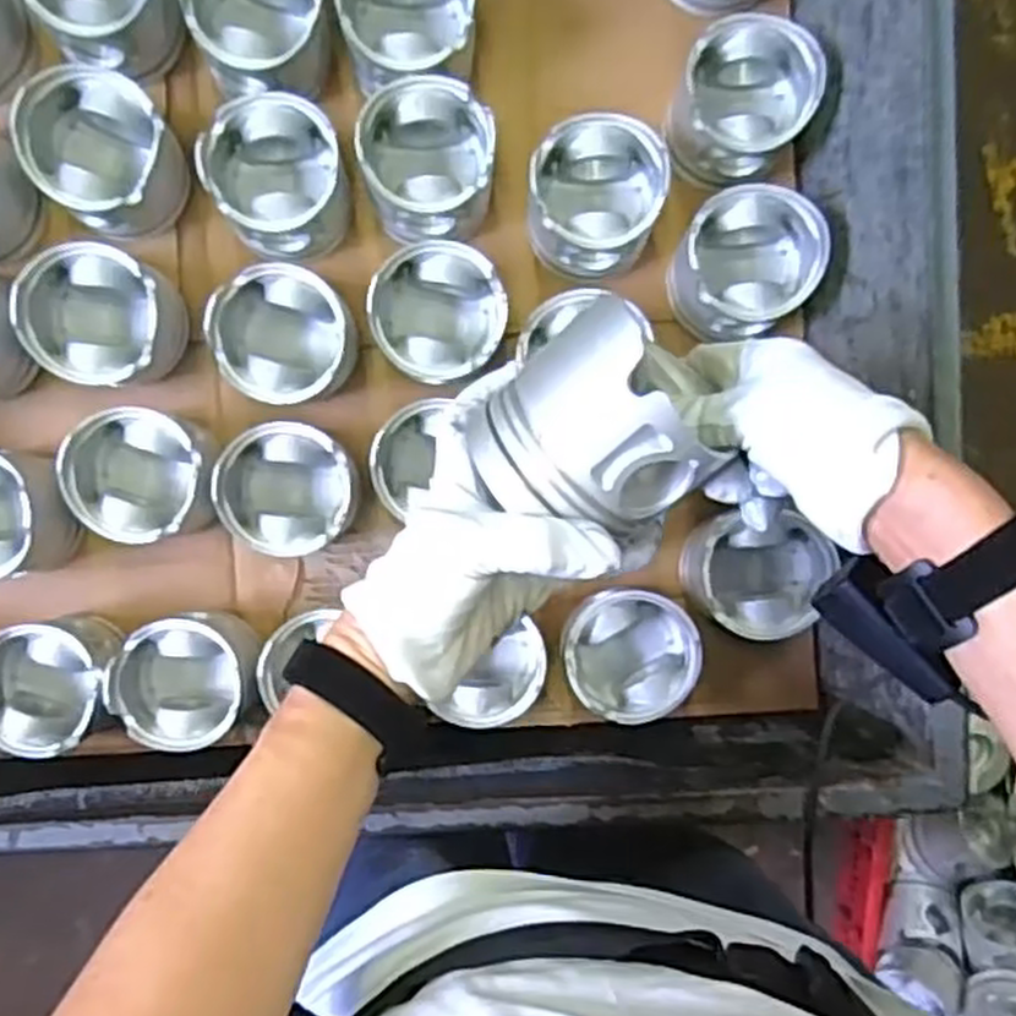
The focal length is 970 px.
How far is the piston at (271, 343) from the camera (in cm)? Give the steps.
Endpoints: (204, 334), (357, 334)
Physical span ~ 11.2 cm
Apparent span = 357 - 204 = 153 px
Distance = focal length * physical span / apparent span = 970 * 11.2 / 153 = 71.0 cm
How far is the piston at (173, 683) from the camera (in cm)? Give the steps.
Endpoints: (106, 684), (253, 684)
Physical span ~ 10.8 cm
Apparent span = 253 - 106 = 147 px
Distance = focal length * physical span / apparent span = 970 * 10.8 / 147 = 71.3 cm
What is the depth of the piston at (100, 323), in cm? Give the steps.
Endpoints: (9, 316), (189, 316)
Physical span ~ 12.7 cm
Apparent span = 189 - 9 = 180 px
Distance = focal length * physical span / apparent span = 970 * 12.7 / 180 = 68.4 cm
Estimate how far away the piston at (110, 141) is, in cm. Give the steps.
Endpoints: (13, 151), (185, 152)
Physical span ~ 12.0 cm
Apparent span = sqrt((185 - 13)**2 + (152 - 151)**2) = 172 px
Distance = focal length * physical span / apparent span = 970 * 12.0 / 172 = 67.7 cm
